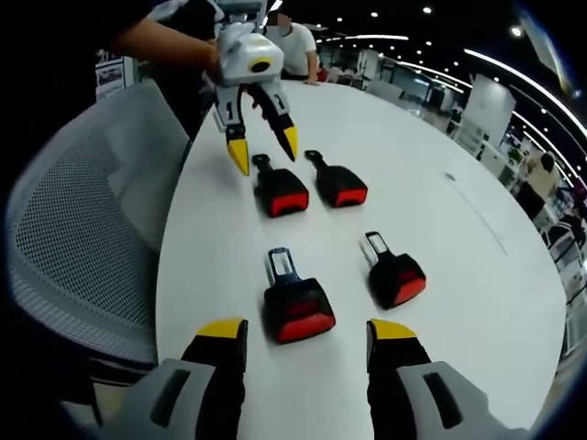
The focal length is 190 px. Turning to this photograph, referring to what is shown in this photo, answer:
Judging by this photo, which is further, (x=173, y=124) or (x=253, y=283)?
(x=173, y=124)

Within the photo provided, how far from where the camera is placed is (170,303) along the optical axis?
150 millimetres

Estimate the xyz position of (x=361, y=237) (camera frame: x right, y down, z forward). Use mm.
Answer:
(76, 14, 230)

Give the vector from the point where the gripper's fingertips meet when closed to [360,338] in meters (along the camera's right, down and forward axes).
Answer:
(0.052, 0.040, 0.025)

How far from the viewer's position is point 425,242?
236mm

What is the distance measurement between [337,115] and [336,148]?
0.284m

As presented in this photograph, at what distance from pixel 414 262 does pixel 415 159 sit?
0.370 meters

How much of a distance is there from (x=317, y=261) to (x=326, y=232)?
43 millimetres

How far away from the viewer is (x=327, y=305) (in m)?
0.145

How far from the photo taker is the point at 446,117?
11.688 ft

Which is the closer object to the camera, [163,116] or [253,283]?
[253,283]

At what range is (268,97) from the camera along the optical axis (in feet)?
0.739

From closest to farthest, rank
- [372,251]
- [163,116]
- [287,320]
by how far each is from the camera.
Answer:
[287,320] → [372,251] → [163,116]

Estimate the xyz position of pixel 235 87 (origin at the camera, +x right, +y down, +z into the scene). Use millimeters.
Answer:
(-85, -184, 199)

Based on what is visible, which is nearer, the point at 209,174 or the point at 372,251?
the point at 372,251

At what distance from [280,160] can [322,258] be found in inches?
8.05

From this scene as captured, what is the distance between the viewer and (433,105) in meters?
3.748

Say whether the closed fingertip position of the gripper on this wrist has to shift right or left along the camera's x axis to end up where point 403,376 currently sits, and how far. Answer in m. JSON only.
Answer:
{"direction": "right", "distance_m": 0.033}

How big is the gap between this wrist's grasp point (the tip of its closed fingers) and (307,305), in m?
0.014

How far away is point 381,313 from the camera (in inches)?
6.62

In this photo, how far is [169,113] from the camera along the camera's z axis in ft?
0.981

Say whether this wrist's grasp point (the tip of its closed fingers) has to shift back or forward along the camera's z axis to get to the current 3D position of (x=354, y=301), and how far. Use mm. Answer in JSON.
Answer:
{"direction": "forward", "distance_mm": 50}

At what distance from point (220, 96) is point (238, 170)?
12.9cm

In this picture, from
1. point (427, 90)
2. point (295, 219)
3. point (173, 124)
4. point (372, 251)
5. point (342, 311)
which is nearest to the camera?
point (342, 311)

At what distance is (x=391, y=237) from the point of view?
23.5 cm

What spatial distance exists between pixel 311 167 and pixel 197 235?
21.4 cm

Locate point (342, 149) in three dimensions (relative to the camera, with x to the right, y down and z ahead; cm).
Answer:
(9.1, -16.4, 38.6)
